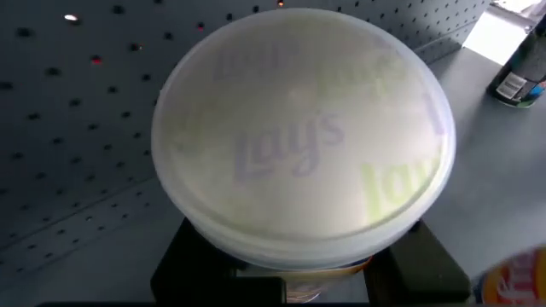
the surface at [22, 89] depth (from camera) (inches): 7.5
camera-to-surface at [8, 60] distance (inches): 7.0
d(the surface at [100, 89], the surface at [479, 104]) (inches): 20.0
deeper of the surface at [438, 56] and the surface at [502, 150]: surface at [438, 56]
